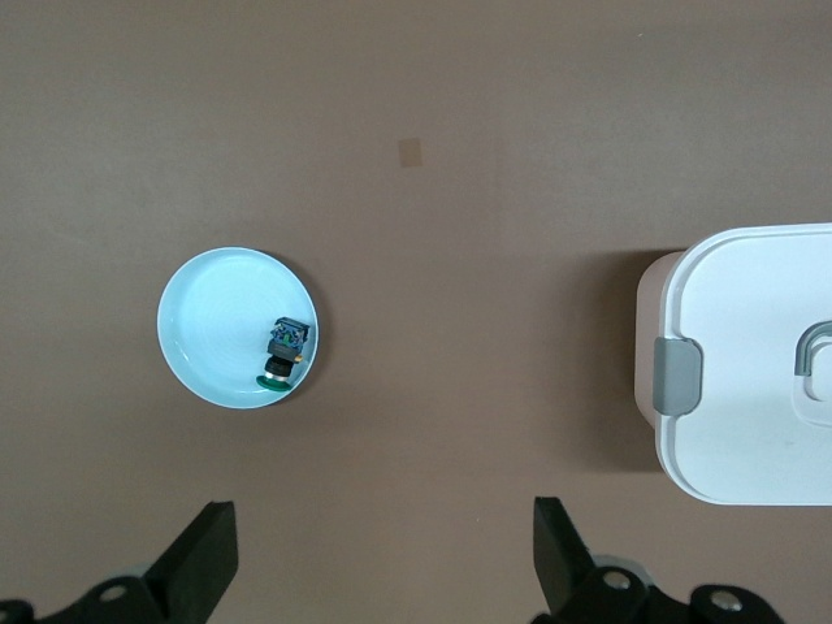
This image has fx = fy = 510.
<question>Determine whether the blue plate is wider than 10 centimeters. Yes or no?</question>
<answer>Yes.</answer>
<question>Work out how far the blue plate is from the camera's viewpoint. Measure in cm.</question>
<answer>57.9</answer>
